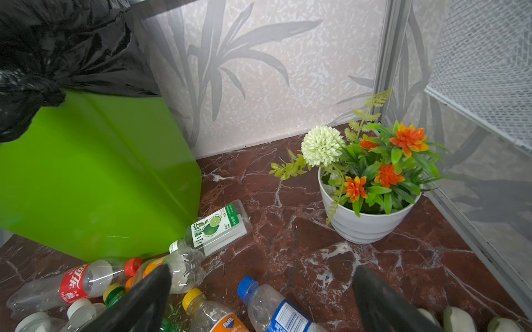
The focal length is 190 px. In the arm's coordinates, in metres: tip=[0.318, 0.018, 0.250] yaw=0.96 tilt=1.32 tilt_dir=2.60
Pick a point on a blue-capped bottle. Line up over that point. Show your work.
Blue-capped bottle: at (270, 307)
Spot straight below the gripper: below the picture
Gap right in the picture ≈ -0.032 m
Gap up in the picture ≈ 0.031 m
Picture right, in the arm's axes = (cos(yaw), sin(yaw)) = (cos(0.96), sin(0.96)) = (0.574, 0.819)
Picture up, in the arm's axes = (-sin(yaw), cos(yaw)) = (-0.819, 0.574)
Move = gap right × picture right + gap up × picture up = -0.032 × (0.574, 0.819) + 0.031 × (-0.819, 0.574) = (-0.044, -0.008) m
Target = tip + move = (0.318, 0.018) + (-0.044, -0.008) = (0.274, 0.010) m
Distance to move = √((-0.044)² + (-0.008)²) = 0.045 m
Lined up to begin with (within 0.02 m)? 0.045 ≥ 0.02, so no
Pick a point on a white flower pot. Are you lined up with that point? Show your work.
White flower pot: at (366, 224)
Spot straight below the gripper: below the picture
Gap right in the picture ≈ 0.109 m
Gap up in the picture ≈ 0.097 m
Picture right, in the arm's axes = (cos(yaw), sin(yaw)) = (cos(0.96), sin(0.96)) = (0.574, 0.819)
Picture up, in the arm's axes = (-sin(yaw), cos(yaw)) = (-0.819, 0.574)
Move = gap right × picture right + gap up × picture up = 0.109 × (0.574, 0.819) + 0.097 × (-0.819, 0.574) = (-0.017, 0.145) m
Target = tip + move = (0.318, 0.018) + (-0.017, 0.145) = (0.301, 0.163) m
Distance to move = √((-0.017)² + 0.145²) = 0.146 m
Lined up (within 0.02 m)? 0.146 ≥ 0.02, so no
